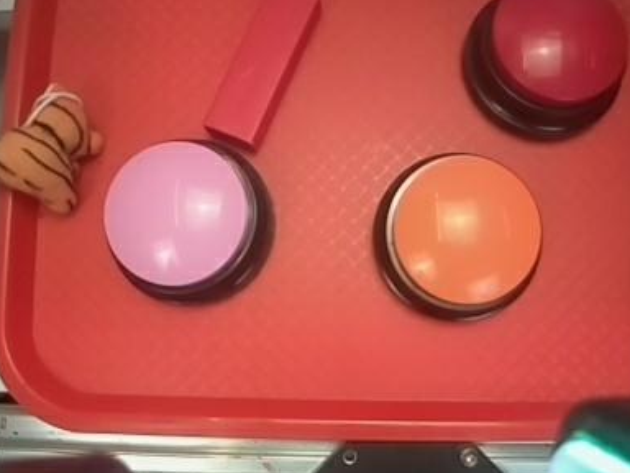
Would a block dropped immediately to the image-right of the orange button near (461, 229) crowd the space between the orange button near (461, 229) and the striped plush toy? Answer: no
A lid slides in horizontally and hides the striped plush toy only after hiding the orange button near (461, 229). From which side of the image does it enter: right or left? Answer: right
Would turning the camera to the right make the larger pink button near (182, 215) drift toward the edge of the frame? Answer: yes
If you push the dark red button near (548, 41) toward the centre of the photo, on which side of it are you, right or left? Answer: right
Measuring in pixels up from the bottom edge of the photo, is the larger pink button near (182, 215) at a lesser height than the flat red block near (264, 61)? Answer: yes
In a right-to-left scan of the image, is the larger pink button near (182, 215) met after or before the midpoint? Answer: after
